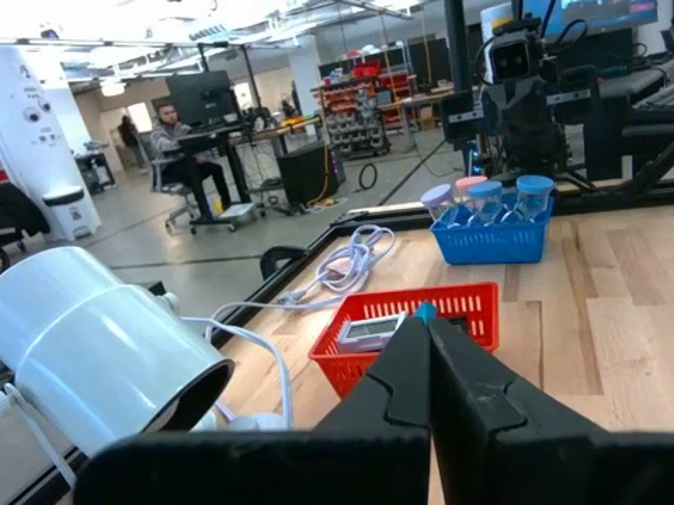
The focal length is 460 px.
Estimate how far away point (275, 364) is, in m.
0.48
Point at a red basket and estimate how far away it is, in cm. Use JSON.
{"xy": [466, 300], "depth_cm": 43.4}
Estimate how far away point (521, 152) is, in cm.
68.8
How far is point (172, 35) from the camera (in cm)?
475.0
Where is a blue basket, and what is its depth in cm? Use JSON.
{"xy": [501, 243], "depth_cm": 58.6}
